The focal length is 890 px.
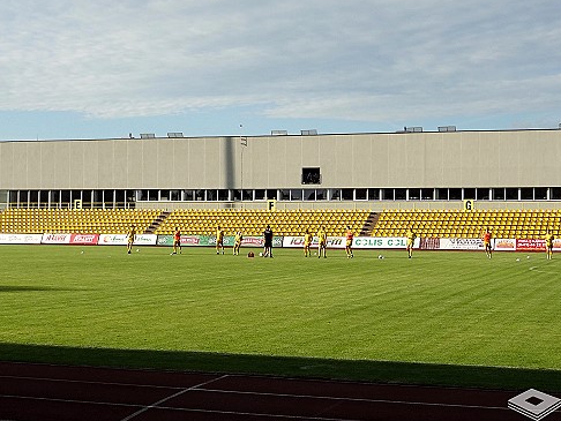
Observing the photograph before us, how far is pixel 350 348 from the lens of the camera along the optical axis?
15.4 metres

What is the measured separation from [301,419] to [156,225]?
6840 cm

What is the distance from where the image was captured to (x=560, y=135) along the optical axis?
72711 millimetres

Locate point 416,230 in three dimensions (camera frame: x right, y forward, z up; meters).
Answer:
(10.63, 69.68, -1.54)

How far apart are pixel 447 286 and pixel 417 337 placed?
11605 millimetres

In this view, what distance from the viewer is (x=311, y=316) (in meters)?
20.0

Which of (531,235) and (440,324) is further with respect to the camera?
(531,235)

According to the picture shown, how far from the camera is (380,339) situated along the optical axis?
16.4 meters

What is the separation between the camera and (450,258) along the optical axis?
158 ft

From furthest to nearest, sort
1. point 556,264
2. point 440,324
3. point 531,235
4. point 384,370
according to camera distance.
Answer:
point 531,235
point 556,264
point 440,324
point 384,370

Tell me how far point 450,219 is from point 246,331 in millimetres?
55339

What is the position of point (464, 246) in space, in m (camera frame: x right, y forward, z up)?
(12.94, 62.53, -2.51)

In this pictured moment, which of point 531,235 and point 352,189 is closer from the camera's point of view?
point 531,235

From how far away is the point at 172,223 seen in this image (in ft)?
254

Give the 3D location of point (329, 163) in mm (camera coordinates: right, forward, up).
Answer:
(4315, 78064, 4164)

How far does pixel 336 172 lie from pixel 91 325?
199ft

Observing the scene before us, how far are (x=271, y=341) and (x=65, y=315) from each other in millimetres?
6071

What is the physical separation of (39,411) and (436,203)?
6663 cm

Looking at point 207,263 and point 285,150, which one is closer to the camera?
point 207,263

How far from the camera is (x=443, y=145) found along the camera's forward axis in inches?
2963

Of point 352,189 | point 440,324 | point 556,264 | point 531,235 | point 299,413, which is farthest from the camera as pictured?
point 352,189

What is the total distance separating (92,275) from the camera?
3347 cm

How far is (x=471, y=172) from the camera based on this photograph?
74681 mm
